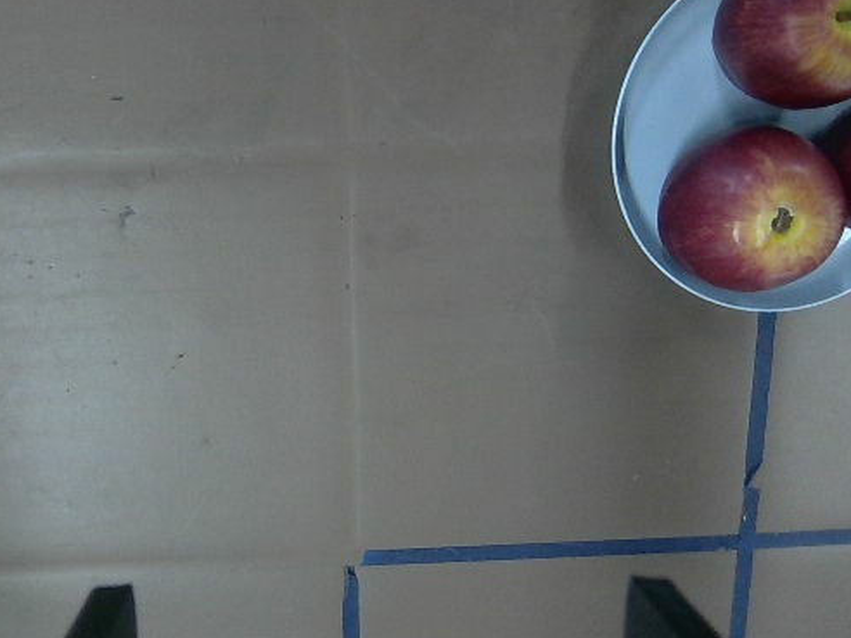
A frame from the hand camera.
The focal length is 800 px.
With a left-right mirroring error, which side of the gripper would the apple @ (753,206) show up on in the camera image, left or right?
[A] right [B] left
B
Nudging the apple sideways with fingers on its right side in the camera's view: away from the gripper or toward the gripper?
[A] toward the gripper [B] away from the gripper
A
